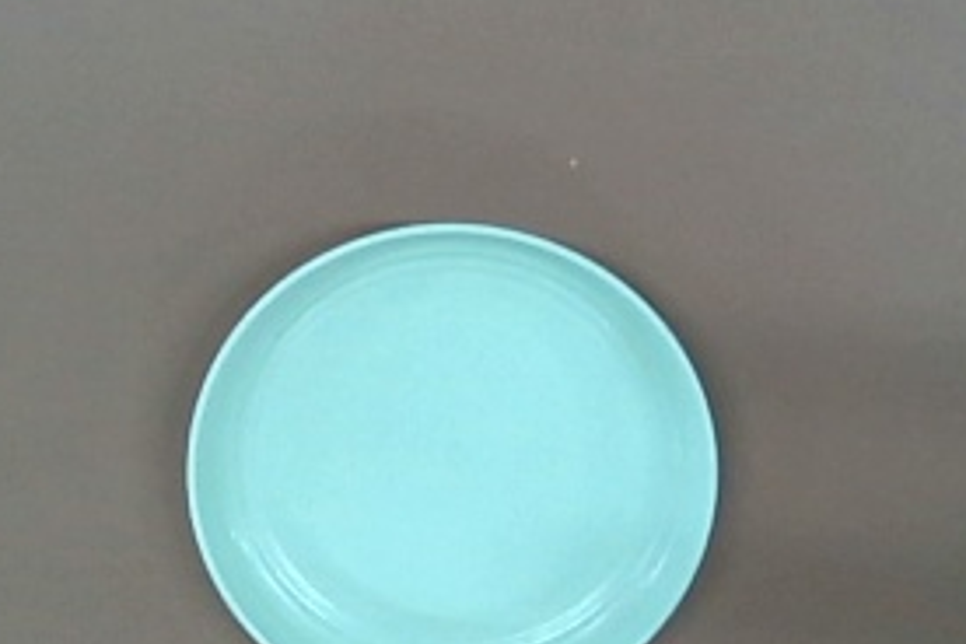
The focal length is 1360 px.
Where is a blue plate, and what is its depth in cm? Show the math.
Location: (453, 474)
Edge pixels: (190, 472), (715, 472)
Size in the image = 715 − 190 = 525 px
Actual size ≈ 20.2 cm
Depth = focal length × actual size / size in the image = 1360 × 20.2 / 525 = 52.3 cm
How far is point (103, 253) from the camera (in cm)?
50.9
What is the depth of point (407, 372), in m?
0.52
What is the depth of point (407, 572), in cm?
54.1
